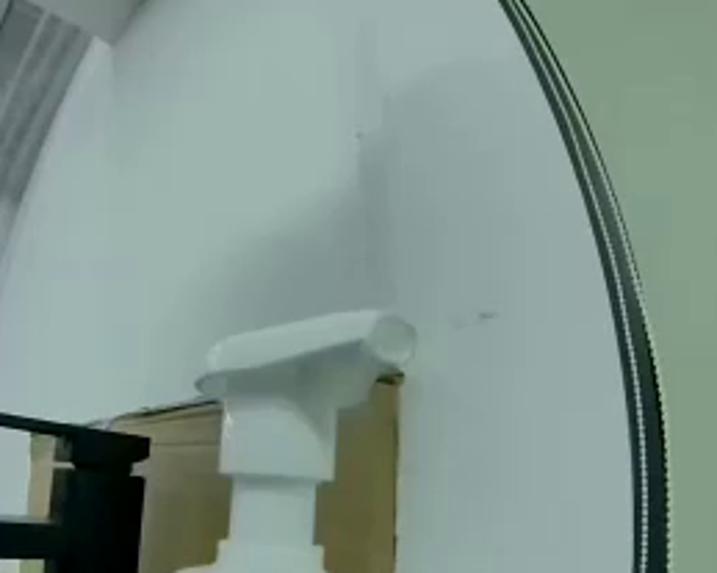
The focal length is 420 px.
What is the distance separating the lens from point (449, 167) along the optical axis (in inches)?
8.75

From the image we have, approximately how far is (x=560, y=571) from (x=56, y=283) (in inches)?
39.98

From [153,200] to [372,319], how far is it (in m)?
0.573

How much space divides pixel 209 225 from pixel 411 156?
25.0 centimetres

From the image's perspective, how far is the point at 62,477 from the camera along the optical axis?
17.2cm

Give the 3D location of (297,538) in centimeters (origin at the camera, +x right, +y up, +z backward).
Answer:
(-1.0, -4.6, -6.8)

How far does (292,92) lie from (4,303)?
170.8cm

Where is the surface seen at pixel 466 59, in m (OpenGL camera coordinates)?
(0.064, 0.132, -0.245)

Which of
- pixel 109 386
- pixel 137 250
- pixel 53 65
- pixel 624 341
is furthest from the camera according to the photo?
pixel 53 65

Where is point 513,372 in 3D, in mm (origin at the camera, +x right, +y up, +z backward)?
(60, -31, -160)

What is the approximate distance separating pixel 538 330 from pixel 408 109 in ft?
0.530

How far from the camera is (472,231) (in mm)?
198

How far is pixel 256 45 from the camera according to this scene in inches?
21.17

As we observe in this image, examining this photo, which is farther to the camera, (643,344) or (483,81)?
(483,81)

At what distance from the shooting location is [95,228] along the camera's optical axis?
0.716 metres

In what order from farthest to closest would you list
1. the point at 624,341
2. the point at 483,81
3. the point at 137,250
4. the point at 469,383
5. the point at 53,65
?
the point at 53,65
the point at 137,250
the point at 483,81
the point at 469,383
the point at 624,341

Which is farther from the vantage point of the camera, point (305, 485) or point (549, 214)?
point (549, 214)

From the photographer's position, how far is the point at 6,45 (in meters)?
3.447

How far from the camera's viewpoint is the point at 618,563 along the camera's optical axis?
0.361 ft

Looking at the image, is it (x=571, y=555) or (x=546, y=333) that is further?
(x=546, y=333)

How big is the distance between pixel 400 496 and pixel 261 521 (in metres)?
0.109

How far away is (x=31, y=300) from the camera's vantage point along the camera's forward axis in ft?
3.121

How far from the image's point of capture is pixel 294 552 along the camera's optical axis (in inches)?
2.60
